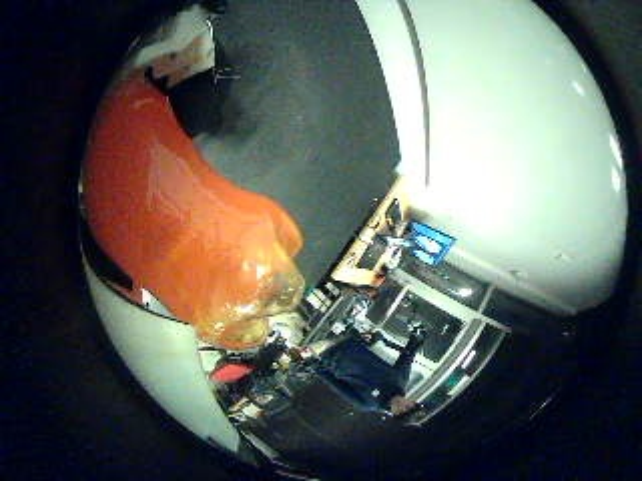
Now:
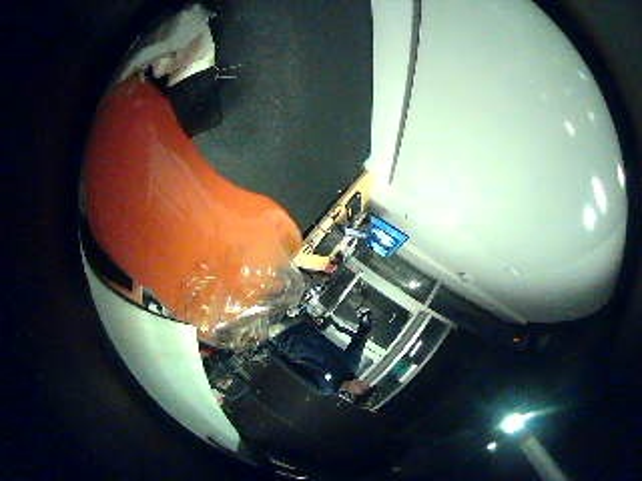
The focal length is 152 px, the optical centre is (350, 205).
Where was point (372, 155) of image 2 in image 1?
[402, 158]
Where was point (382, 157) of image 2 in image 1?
[413, 159]
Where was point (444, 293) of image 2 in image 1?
[497, 297]
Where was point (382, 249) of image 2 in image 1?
[428, 257]
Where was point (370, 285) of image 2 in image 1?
[419, 297]
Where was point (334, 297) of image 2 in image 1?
[381, 312]
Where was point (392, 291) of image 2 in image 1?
[443, 301]
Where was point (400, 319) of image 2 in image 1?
[453, 330]
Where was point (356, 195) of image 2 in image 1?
[394, 202]
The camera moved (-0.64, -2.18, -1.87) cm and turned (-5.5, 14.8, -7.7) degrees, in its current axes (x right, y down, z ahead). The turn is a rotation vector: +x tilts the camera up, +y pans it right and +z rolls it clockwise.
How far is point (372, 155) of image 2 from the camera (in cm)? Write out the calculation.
Same point in image 1: (402, 158)
Lens distortion: small
Corrected for the turn = (402, 158) rotated by (5.5, -14.8, 7.7) degrees = (368, 149)
Parallax in y = 149 - 155 = -6 px, too small to triangulate
Depth ≈ 85.2 cm
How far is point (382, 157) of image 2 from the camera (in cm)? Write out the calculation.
Same point in image 1: (413, 159)
Lens distortion: small
Corrected for the turn = (413, 159) rotated by (5.5, -14.8, 7.7) degrees = (378, 153)
Parallax in x = 378 - 382 = -4 px, too small to triangulate
Depth ≈ 82.4 cm
